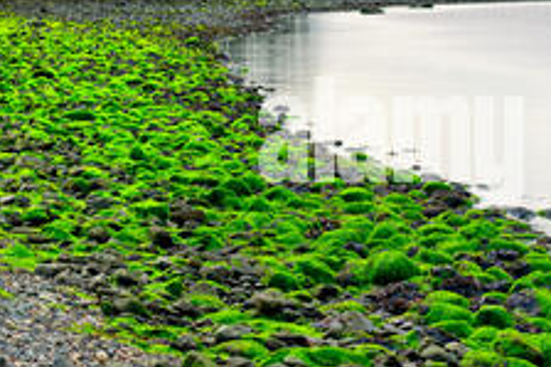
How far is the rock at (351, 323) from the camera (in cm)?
871.5
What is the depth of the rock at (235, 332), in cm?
815.6
